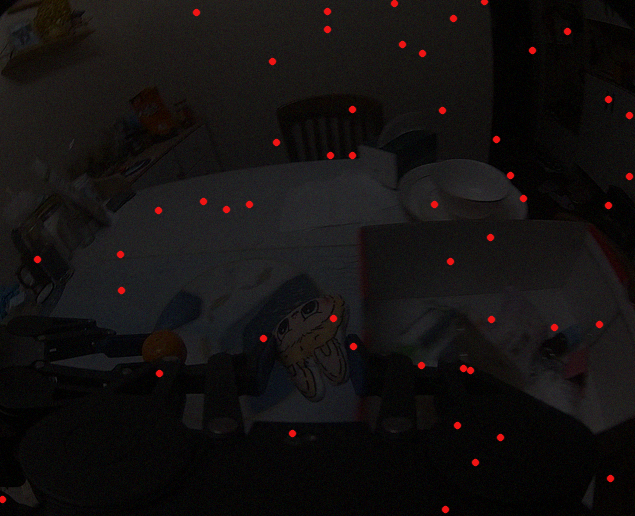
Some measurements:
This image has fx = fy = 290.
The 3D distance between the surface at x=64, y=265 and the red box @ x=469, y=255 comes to 78.0cm.
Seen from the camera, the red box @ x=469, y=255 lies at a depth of 27.9cm.
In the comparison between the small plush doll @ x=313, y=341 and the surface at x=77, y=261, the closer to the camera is the small plush doll @ x=313, y=341.
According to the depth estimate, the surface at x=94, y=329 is 18.5cm from the camera.
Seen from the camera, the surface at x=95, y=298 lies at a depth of 45.4cm.
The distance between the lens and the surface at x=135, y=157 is 103.4cm.
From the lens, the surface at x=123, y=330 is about 38.3cm away.
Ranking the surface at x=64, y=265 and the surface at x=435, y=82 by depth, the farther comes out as the surface at x=435, y=82.
